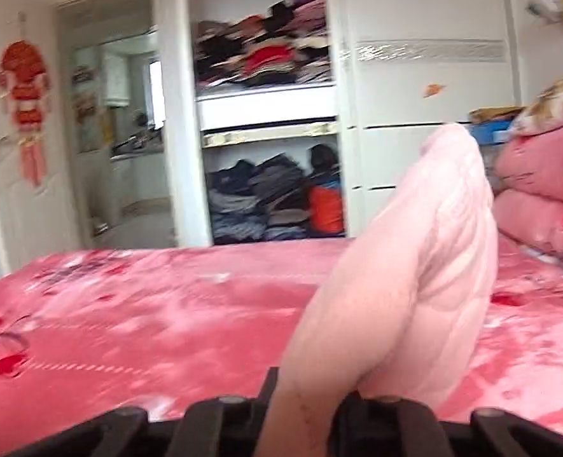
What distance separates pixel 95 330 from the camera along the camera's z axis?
2.501 ft

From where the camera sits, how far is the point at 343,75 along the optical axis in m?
2.044

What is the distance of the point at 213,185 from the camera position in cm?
232.6

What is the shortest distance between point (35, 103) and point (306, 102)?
5.083ft

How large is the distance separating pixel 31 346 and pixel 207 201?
5.074ft

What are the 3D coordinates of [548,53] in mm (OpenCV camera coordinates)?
(1080, -747, 1643)

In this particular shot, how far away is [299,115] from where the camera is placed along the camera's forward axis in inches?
84.88

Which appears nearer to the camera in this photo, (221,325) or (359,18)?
(221,325)

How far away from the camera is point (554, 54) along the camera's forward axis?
62.86 inches

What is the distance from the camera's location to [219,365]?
603mm

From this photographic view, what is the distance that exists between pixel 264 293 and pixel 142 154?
504.7 centimetres

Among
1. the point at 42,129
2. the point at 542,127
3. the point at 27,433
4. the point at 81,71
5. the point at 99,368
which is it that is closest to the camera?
the point at 27,433

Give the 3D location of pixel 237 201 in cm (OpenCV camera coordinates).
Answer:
(-21.0, -12.8, 226.6)

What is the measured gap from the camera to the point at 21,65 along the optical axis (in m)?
2.259

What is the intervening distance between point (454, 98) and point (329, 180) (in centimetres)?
69.8

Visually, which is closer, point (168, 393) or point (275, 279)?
point (168, 393)

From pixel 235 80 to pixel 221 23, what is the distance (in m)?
0.370

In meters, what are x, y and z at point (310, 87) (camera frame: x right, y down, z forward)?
(0.125, -0.653, 2.128)

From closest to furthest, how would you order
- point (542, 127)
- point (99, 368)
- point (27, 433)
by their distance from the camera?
point (27, 433), point (99, 368), point (542, 127)

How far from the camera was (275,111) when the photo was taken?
2.164m

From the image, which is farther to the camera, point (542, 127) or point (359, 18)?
point (359, 18)

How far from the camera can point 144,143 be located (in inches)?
221.59

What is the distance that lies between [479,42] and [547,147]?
129.2 centimetres
